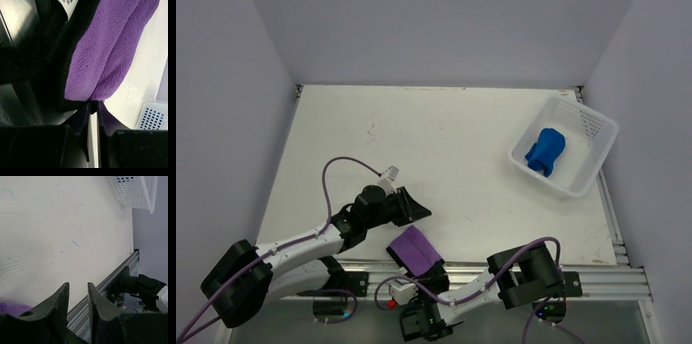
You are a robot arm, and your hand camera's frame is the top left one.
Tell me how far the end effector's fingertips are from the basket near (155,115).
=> About 39.8 cm.
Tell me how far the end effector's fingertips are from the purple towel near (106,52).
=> About 5.4 cm.
